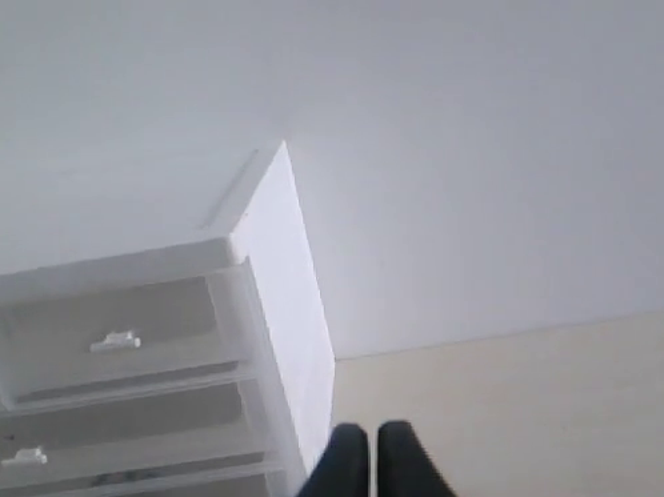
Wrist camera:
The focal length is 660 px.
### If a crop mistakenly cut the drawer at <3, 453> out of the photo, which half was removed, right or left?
left

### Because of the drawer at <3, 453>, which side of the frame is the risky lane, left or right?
left

